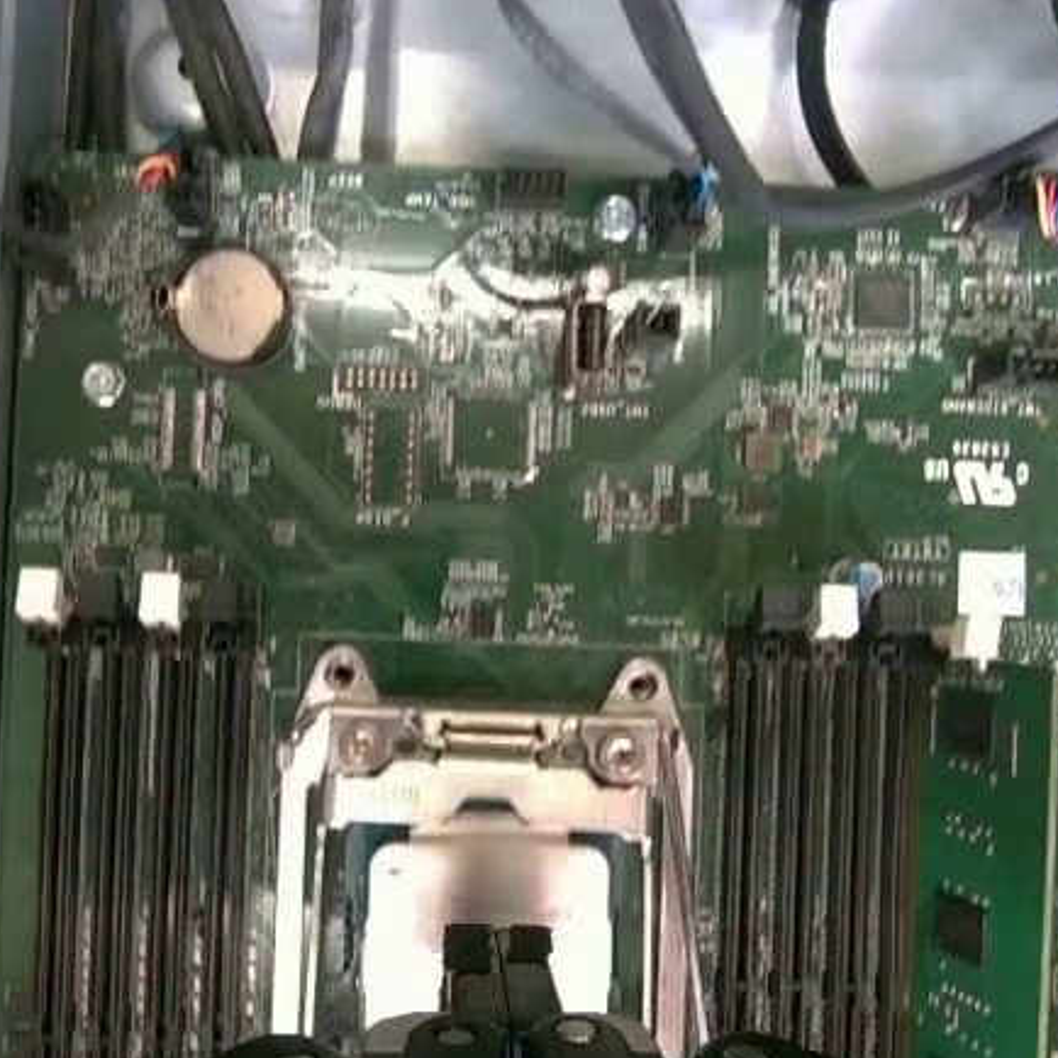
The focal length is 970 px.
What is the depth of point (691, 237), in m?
0.18
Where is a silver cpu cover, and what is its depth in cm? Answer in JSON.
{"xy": [508, 815], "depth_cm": 17.2}
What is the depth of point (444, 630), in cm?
17.9
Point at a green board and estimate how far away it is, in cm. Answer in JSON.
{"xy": [508, 532], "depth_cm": 18.0}
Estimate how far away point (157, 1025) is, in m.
0.17
